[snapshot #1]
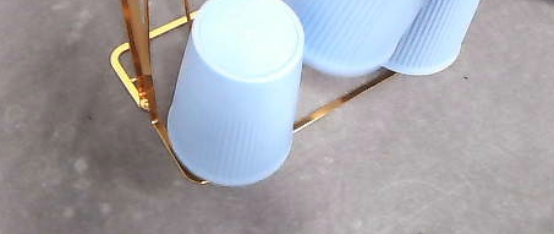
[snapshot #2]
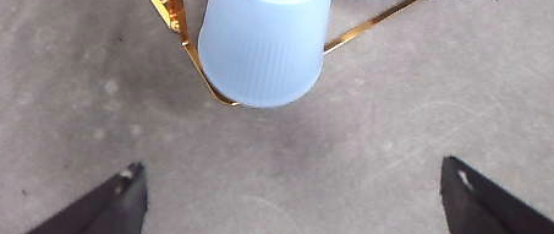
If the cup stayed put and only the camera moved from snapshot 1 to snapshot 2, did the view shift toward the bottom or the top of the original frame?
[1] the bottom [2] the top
1
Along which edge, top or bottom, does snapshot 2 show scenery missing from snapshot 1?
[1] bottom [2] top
1
